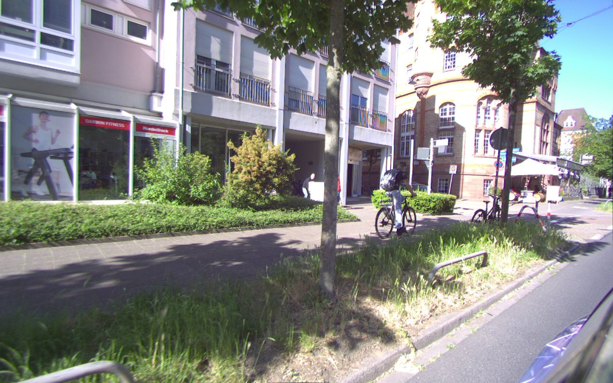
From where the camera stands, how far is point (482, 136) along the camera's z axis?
29.2 metres

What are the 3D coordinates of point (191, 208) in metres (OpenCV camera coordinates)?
(-2.53, 0.45, 7.25)

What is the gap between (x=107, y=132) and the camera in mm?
16765

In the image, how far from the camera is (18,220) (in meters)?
5.03

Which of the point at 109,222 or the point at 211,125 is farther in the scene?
the point at 211,125

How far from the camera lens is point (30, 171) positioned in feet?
26.2

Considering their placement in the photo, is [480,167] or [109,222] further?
[480,167]

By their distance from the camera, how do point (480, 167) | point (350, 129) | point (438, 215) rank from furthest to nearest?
1. point (480, 167)
2. point (350, 129)
3. point (438, 215)

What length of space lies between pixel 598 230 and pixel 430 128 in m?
21.8

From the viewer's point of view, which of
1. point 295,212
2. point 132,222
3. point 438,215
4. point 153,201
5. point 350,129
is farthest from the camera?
point 350,129

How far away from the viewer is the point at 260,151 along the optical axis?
8.54 m

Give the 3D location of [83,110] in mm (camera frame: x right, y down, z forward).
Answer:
(-7010, -2381, 10132)

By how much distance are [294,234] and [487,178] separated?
28.8 m

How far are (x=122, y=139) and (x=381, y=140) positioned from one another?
13467 millimetres

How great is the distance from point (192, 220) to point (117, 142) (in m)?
13.1

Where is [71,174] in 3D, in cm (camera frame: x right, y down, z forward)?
(-619, -36, 852)

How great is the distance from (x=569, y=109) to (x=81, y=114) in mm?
98521

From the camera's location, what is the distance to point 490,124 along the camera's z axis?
29349 millimetres

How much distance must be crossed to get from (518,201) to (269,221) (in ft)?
81.5

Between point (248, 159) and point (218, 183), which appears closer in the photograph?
point (248, 159)

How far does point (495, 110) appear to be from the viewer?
29266mm

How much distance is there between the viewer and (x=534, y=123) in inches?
1404

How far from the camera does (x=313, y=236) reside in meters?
7.08
